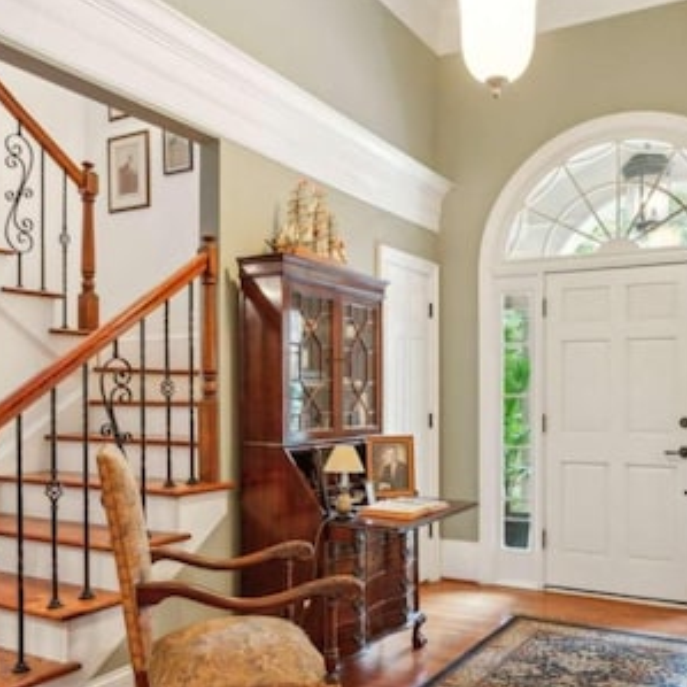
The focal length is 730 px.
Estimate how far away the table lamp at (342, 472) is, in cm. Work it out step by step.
Edge pixels: (332, 448), (352, 509)
Physical size ~ 29.8 cm
Size in the image = sqrt((352 - 332)**2 + (509 - 448)**2) = 64 px
Distance = focal length * physical size / size in the image = 730 * 29.8 / 64 = 339.9 cm
